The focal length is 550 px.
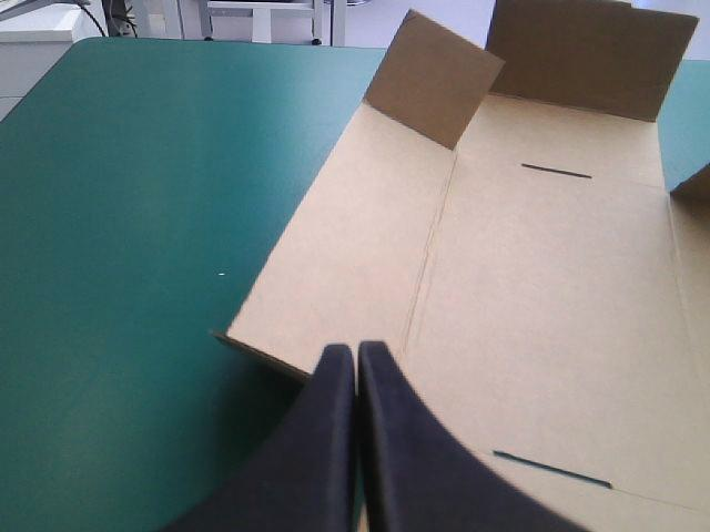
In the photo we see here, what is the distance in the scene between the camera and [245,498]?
0.07 meters

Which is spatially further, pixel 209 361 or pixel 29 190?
pixel 29 190

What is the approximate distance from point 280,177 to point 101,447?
0.27 metres

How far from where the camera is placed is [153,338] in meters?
0.34

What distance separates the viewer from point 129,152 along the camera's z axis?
1.669ft

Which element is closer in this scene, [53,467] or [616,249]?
[53,467]

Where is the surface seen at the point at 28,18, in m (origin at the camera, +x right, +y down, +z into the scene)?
(-0.640, -0.439, 1.101)

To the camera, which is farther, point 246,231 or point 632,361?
point 246,231

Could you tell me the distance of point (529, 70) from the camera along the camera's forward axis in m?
0.46

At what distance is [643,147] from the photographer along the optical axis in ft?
1.50

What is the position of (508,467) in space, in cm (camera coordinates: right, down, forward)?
(7.5, 10.9, 26.4)

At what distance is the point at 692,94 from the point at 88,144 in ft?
2.25

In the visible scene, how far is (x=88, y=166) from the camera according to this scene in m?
0.49

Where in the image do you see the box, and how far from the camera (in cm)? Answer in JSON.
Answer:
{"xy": [533, 300], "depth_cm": 33.3}

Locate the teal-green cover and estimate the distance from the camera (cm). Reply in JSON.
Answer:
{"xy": [134, 222], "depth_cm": 43.1}

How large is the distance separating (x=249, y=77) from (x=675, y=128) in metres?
0.48

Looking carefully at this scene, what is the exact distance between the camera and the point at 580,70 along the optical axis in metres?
0.46

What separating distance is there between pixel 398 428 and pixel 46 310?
0.34 m

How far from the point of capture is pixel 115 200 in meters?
0.45
